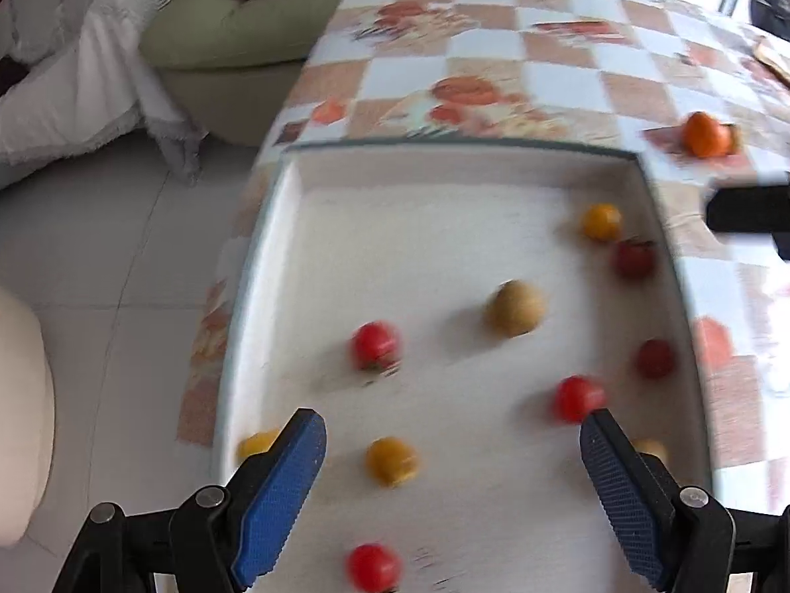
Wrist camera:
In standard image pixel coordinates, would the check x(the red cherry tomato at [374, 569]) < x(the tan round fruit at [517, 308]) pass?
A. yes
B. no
A.
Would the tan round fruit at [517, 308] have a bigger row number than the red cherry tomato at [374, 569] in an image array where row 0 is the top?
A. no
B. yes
A.
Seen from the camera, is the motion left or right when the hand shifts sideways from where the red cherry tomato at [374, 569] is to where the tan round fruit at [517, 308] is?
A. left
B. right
B.
